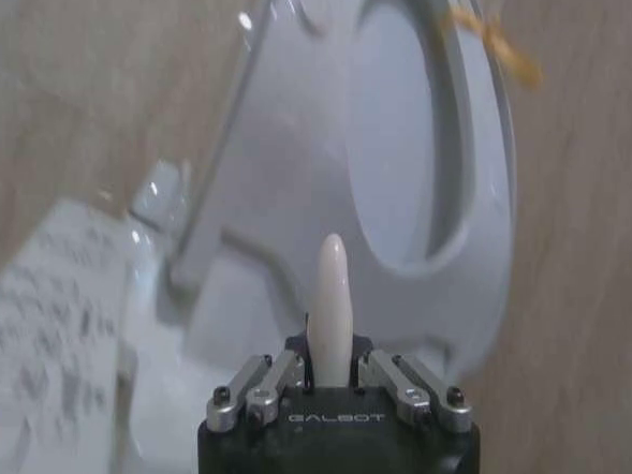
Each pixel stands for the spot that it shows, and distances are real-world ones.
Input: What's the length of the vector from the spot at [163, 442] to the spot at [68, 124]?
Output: 384 millimetres.
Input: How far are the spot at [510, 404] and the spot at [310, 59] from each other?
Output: 648 millimetres.
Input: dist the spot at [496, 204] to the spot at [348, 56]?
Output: 251 millimetres.
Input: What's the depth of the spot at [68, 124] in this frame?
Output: 467 millimetres.
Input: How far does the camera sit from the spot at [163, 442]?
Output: 253 millimetres.
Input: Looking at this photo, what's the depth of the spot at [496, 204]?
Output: 441 millimetres.
